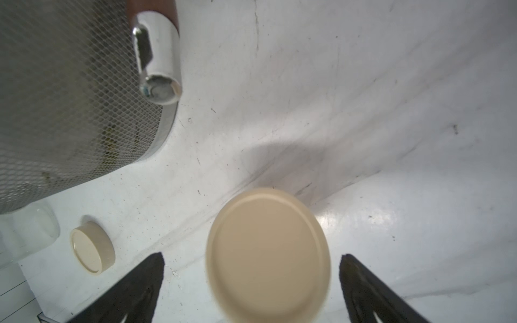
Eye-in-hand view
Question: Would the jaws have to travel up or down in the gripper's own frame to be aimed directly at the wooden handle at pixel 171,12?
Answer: It's up.

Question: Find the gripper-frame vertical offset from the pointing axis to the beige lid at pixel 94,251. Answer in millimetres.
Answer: Shift 158 mm down.

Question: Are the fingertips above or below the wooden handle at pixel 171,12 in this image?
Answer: In the image, the fingertips are below the wooden handle at pixel 171,12.

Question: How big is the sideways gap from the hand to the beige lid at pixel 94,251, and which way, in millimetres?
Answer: 249 mm to the left, approximately.

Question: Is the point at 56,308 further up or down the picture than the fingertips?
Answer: The point at 56,308 is further down in the picture.

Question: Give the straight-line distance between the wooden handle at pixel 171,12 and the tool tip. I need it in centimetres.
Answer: It's 12.7 cm.

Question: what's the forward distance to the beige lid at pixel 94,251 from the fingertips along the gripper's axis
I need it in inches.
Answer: Something like 5.2 in.

